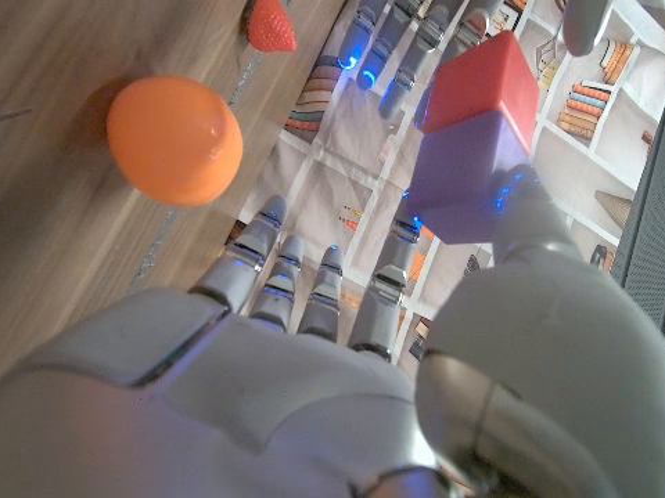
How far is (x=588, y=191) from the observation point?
69.9 cm

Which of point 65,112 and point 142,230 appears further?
point 142,230

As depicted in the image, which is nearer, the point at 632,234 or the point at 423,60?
the point at 423,60

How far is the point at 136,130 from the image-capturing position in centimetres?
18.0

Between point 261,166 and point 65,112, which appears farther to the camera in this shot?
point 261,166

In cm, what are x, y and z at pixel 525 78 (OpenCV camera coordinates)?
(8.7, -7.1, 13.4)

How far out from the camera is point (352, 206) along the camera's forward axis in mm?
633

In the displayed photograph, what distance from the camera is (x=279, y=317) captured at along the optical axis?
0.130 meters

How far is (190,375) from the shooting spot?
6.0cm

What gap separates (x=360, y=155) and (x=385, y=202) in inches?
4.00

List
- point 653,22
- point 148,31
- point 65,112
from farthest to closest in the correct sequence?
1. point 653,22
2. point 148,31
3. point 65,112

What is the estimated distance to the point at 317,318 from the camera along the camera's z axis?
133 millimetres

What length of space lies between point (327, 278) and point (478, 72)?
11.3cm

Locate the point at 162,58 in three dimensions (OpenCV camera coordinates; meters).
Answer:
(-0.111, -0.117, 0.221)

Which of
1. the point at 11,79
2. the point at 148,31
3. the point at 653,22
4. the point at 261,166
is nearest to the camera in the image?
the point at 11,79

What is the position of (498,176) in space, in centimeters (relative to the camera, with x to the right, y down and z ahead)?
(6.3, -2.5, 11.3)

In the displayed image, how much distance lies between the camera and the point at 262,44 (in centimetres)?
30.4

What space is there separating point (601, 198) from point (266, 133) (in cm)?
78.5

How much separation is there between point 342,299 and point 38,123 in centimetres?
49.7

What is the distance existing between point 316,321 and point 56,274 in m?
0.190

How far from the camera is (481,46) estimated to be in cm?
13.9

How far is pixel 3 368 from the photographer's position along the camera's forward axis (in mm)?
209

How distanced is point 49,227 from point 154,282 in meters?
0.185
